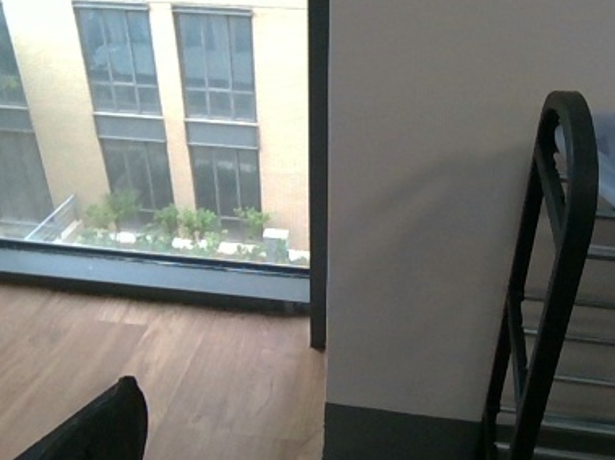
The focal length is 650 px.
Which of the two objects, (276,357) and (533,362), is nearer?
(533,362)

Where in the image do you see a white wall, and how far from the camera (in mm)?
(507, 63), 501 mm

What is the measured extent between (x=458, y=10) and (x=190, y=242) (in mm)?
778

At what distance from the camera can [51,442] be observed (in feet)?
0.267

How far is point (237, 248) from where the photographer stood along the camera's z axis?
116.2cm

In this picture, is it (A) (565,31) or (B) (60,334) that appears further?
(B) (60,334)

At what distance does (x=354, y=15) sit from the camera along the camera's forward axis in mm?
515

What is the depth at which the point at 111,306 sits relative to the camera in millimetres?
1171

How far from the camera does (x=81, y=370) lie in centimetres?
102.2

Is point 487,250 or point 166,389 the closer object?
point 487,250

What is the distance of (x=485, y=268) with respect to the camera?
1.933 ft

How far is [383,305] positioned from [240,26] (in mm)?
507

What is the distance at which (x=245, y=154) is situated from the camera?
1066 millimetres

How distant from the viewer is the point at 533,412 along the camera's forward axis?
0.416m

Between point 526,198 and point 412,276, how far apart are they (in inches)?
5.29

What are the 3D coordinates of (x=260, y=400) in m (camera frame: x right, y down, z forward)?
(-0.069, 0.253, 0.951)

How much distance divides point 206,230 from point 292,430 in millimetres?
413

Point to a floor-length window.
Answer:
[104, 46]

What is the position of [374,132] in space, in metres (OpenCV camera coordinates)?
(0.057, -0.083, 0.554)
